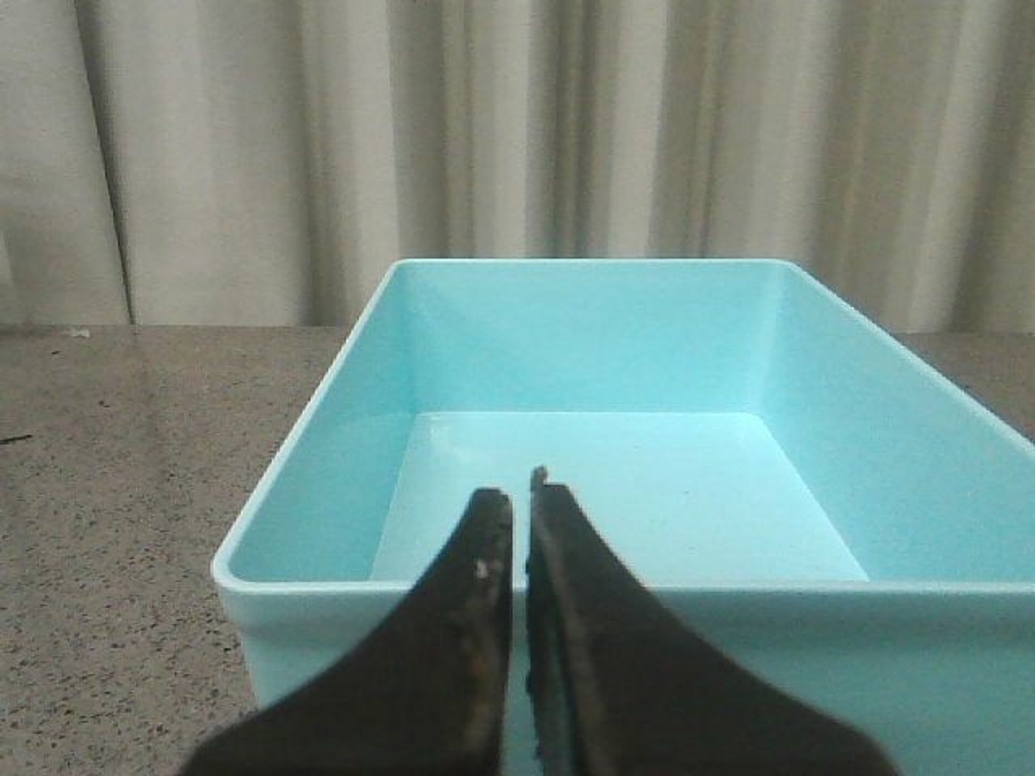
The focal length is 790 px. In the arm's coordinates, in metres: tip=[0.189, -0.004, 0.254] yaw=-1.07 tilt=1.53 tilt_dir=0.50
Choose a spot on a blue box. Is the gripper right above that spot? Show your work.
Blue box: at (814, 497)
Going straight down, the gripper lands: below the picture
Offset right in the picture ≈ 0.164 m
Offset up in the picture ≈ 0.254 m
Picture right, in the arm's axes = (cos(yaw), sin(yaw)) = (cos(-1.07), sin(-1.07)) = (0.480, -0.877)
Picture up, in the arm's axes = (-sin(yaw), cos(yaw)) = (0.877, 0.480)
Move = offset right × picture right + offset up × picture up = 0.164 × (0.480, -0.877) + 0.254 × (0.877, 0.480) = (0.301, -0.022) m
New position = tip + move = (0.189, -0.004) + (0.301, -0.022) = (0.490, -0.026) m
Distance to move = √(0.301² + (-0.022)²) = 0.302 m
Lined up (within 0.02 m)? 0.302 ≥ 0.02, so no
